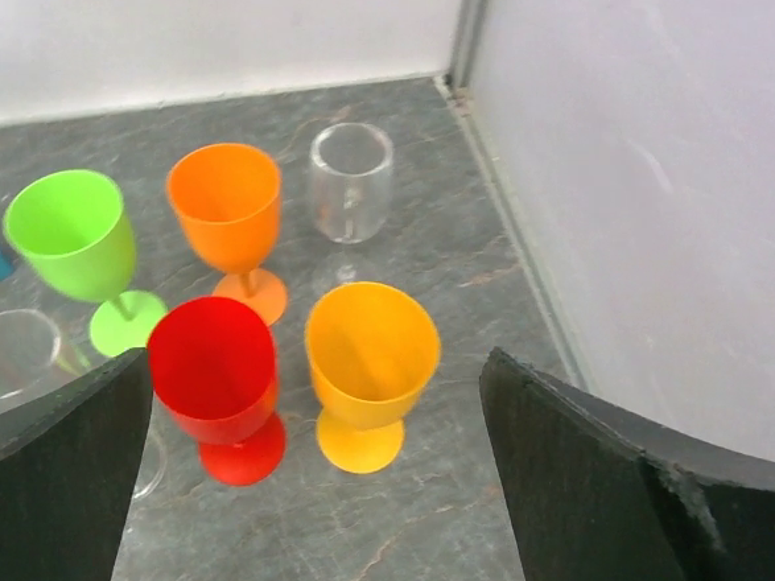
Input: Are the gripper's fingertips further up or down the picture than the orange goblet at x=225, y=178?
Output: down
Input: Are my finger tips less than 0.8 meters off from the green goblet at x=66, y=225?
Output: yes
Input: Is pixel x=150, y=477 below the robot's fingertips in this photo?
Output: yes
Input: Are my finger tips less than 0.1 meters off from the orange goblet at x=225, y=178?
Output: no
